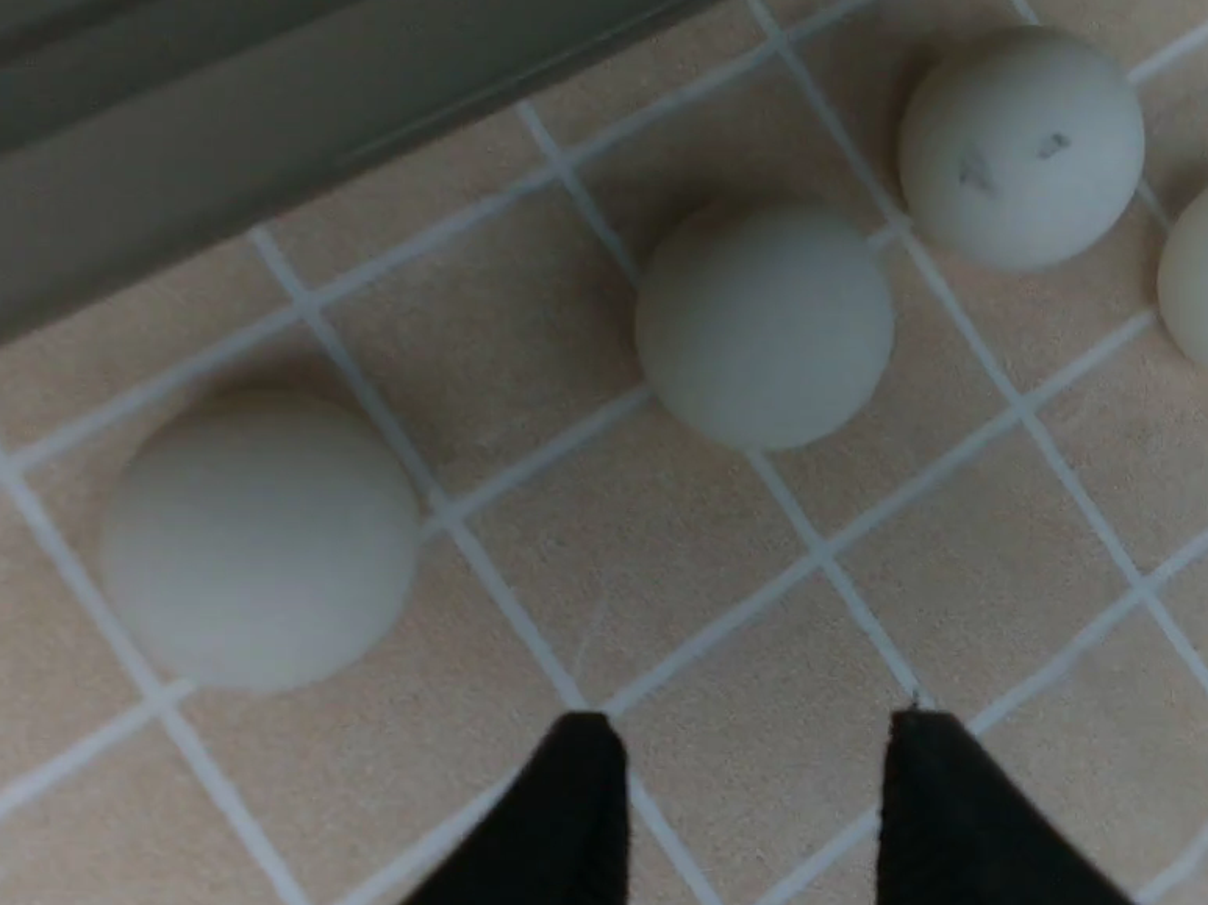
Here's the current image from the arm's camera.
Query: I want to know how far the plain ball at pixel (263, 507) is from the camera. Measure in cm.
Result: Maybe 18.3 cm.
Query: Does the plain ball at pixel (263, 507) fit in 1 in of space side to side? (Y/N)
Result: N
